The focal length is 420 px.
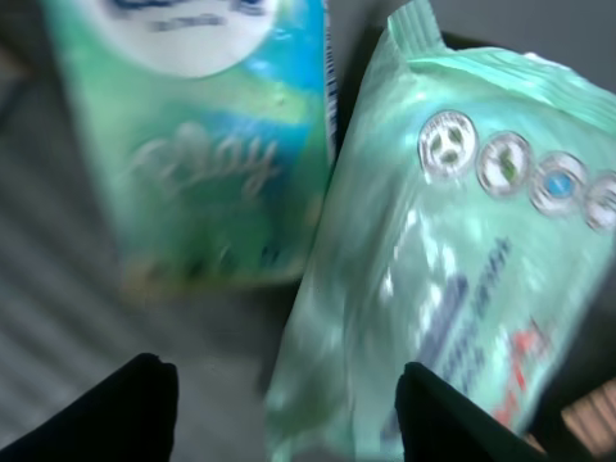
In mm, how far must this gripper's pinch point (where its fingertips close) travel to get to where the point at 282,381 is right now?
26

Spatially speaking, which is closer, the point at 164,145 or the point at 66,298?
the point at 164,145

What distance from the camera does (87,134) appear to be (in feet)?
0.266

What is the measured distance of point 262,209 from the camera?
9.2cm

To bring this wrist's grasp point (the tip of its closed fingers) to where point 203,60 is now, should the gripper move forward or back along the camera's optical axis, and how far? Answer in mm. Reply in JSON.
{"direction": "back", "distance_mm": 17}

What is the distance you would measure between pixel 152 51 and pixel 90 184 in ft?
0.160

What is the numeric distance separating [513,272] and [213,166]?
0.076 metres

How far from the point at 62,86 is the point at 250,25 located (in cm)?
5.5

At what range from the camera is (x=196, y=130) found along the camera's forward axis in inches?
3.21

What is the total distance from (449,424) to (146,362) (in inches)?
2.33

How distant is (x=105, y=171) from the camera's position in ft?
0.272

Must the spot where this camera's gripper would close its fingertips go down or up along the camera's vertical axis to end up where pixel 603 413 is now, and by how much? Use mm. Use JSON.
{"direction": "down", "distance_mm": 19}

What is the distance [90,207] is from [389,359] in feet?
0.293

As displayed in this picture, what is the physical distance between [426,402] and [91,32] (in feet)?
0.300

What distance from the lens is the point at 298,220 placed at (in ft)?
0.317

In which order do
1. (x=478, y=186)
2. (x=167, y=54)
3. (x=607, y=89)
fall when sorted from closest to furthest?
(x=167, y=54)
(x=478, y=186)
(x=607, y=89)

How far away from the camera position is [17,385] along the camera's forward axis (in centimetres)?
12.6

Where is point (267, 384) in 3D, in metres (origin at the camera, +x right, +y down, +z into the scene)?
(-0.013, 0.050, 0.136)

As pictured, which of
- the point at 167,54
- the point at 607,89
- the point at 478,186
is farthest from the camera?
the point at 607,89

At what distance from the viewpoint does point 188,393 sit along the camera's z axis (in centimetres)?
13.4

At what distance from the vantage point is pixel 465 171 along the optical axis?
0.096 meters

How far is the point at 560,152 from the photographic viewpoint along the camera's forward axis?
10.0cm

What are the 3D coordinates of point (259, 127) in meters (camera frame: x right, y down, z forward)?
(-0.010, -0.021, 0.084)

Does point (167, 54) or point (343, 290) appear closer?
point (167, 54)

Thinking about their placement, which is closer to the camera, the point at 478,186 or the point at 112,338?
the point at 478,186

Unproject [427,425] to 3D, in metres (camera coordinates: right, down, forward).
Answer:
(0.022, 0.036, 0.077)

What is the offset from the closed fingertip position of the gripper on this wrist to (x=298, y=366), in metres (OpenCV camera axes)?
(0.004, 0.003, 0.020)
